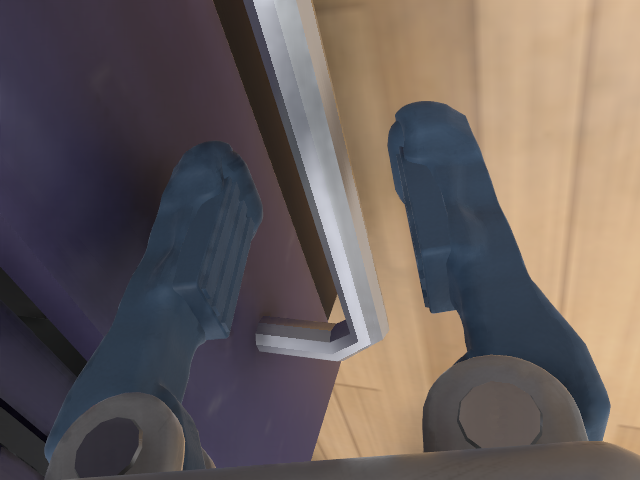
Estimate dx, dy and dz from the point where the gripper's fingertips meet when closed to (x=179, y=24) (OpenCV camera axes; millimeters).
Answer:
(-34, -36, 10)

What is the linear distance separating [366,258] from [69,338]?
2.79 inches

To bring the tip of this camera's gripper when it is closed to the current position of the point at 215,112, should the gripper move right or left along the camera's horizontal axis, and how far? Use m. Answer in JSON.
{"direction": "left", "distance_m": 0.029}

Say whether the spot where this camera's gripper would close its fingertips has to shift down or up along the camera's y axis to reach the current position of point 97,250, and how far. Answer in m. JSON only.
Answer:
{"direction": "down", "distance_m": 0.018}

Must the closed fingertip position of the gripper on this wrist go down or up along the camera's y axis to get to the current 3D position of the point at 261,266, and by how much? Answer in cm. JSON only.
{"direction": "down", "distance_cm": 2.5}

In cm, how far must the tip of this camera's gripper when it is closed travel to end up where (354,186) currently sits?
0.8

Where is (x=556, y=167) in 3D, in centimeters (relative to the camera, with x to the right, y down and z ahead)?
(10.1, -3.1, 23.3)

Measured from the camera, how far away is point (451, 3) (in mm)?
197

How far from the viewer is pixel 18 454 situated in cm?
11.5

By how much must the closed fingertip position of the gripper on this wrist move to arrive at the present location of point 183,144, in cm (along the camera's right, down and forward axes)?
(-3.4, -0.8, 1.4)

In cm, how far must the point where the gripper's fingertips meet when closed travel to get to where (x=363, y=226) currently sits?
1.8

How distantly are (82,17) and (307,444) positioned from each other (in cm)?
17.7

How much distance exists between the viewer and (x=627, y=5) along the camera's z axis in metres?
0.181

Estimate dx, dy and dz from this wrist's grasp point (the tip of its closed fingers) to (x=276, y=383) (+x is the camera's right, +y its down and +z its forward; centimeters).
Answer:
(-1.6, 6.6, 7.0)

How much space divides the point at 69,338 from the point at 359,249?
0.226 ft

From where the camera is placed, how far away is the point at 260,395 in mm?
181

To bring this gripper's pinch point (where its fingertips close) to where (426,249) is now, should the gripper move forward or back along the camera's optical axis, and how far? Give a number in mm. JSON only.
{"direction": "back", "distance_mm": 36}

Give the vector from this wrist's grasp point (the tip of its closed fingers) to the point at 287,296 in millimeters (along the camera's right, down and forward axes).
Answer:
(-12, 36, 76)

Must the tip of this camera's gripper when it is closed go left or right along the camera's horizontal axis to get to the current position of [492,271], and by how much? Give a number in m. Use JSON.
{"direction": "right", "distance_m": 0.025}

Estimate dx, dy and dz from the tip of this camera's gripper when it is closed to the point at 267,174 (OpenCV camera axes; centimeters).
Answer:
(-1.8, -0.5, 5.7)
